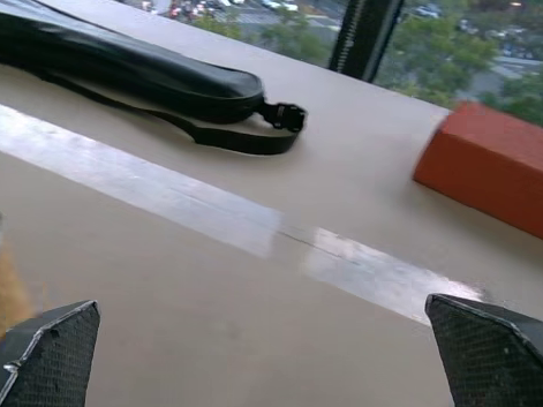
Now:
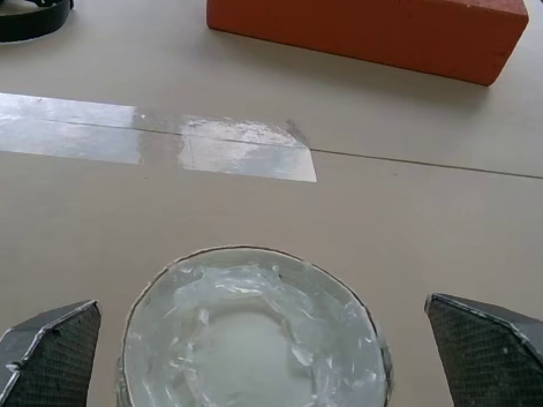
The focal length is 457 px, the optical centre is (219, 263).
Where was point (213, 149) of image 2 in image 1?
[407, 296]
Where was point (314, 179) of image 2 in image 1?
hidden
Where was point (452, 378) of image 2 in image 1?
on the gripper
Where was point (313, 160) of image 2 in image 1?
hidden
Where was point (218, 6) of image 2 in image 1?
[425, 164]
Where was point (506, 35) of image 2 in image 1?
out of view
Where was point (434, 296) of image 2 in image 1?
on the gripper
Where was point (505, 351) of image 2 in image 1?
on the gripper
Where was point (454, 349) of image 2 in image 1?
on the gripper
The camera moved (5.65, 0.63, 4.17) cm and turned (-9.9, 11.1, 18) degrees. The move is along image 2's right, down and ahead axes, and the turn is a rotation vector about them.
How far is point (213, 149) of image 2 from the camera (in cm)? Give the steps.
In image 1: (407, 296)
Lens distortion: small
With the camera's turn undone = (407, 296) rotated by (9.9, -11.1, -18) degrees = (302, 174)
Parallax in x = 302 − 213 = 89 px
Pixels from centre = 302 − 219 = 83 px
Depth = (focal length × move right − pixels from centre × move ahead) ÷ parallax = (457 × 5.65 − 83 × 4.17) ÷ 89 = (2582.05 − 346.11) ÷ 89 = 2235.94 ÷ 89 = 25.1 cm
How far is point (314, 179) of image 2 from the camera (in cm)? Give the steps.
In image 1: hidden, so can't triangulate
Estimated depth ≈ 24.1 cm
